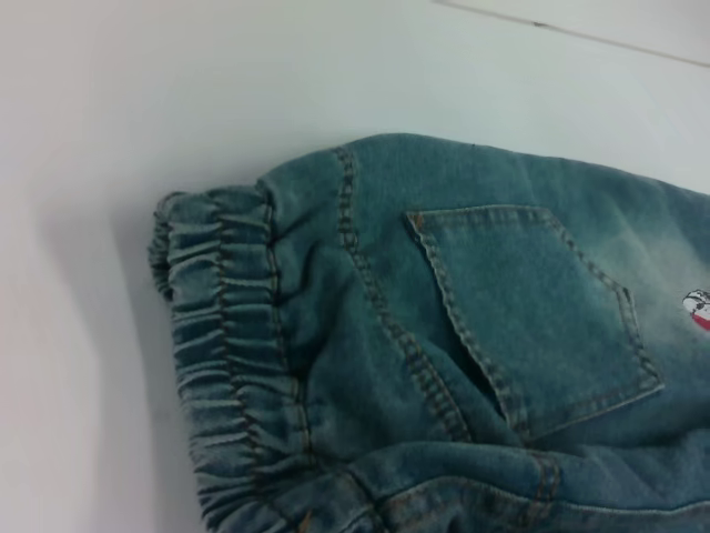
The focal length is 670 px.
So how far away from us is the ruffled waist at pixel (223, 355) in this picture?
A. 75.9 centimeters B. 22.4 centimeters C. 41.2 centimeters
B. 22.4 centimeters
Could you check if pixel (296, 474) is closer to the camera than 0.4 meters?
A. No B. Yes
B. Yes
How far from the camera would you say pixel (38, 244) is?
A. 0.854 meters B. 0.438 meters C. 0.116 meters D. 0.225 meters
D. 0.225 meters
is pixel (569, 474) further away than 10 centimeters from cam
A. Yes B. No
A. Yes
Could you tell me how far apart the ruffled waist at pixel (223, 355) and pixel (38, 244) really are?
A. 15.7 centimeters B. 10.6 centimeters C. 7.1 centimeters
C. 7.1 centimeters
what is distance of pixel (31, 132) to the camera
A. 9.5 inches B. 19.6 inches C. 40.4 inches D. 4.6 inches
A. 9.5 inches
